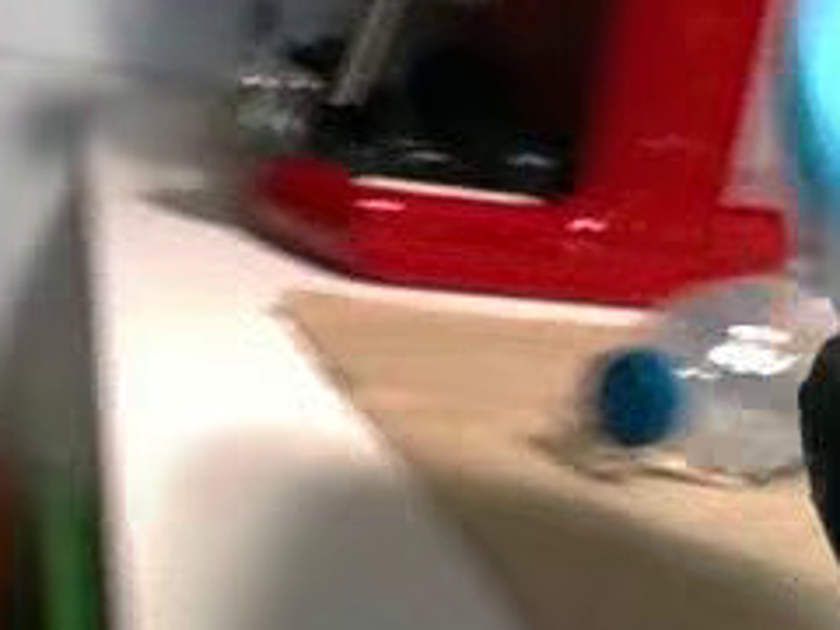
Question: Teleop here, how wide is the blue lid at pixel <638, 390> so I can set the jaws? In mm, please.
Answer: roughly 24 mm

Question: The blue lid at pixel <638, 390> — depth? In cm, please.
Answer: roughly 40.3 cm

